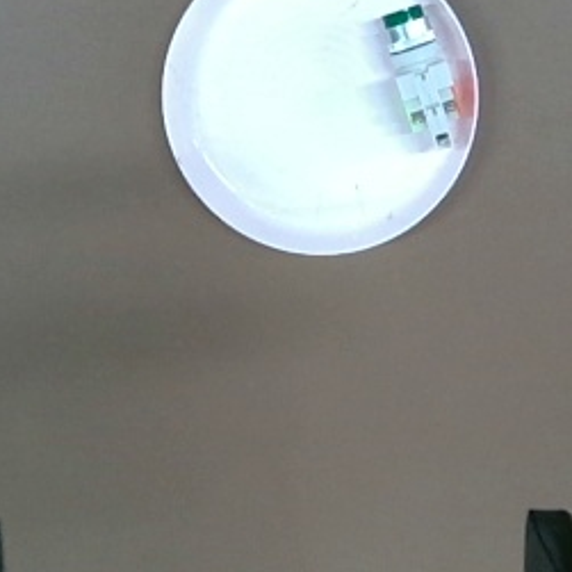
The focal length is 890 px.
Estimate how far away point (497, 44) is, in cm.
51.9
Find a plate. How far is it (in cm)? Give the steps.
Position in the image: (290, 137)
Opposite edges: (162, 96), (477, 96)
Size in the image = 477 - 162 = 315 px
Physical size ~ 18.3 cm
Distance = focal length * physical size / size in the image = 890 * 18.3 / 315 = 51.7 cm
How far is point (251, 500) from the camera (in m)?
0.591
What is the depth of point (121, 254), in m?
0.558
